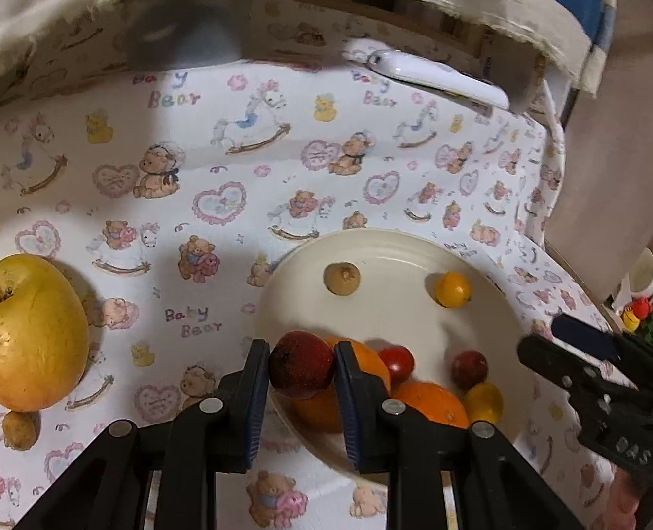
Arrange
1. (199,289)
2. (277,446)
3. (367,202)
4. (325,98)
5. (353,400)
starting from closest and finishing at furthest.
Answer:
(353,400)
(277,446)
(325,98)
(199,289)
(367,202)

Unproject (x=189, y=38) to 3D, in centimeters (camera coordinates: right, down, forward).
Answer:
(-7.0, -12.4, 11.7)

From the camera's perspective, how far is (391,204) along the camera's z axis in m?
0.27

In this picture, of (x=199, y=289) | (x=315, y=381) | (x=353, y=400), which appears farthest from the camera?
(x=199, y=289)

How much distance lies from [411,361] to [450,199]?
0.21m

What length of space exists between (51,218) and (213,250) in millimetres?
118

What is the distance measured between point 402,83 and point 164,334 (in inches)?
9.40

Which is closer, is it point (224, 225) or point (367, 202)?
point (224, 225)

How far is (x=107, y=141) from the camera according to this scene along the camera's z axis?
119 mm

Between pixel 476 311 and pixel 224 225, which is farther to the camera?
pixel 476 311

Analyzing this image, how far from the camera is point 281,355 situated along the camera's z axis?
10.9 cm

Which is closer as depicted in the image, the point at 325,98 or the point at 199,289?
the point at 325,98

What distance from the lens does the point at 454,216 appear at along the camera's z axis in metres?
0.32

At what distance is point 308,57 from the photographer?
0.18 meters

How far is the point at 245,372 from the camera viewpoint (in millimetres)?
93

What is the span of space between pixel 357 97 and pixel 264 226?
11.3 cm

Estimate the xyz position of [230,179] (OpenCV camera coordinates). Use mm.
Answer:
(-60, -55, 179)

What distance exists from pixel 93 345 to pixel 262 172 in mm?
162

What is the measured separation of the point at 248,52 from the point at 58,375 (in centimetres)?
22.4

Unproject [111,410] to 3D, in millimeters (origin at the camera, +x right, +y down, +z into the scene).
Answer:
(-121, 84, 126)

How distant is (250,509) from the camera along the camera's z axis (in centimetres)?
11.0

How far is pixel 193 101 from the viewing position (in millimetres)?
130

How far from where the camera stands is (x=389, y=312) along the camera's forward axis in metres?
0.21
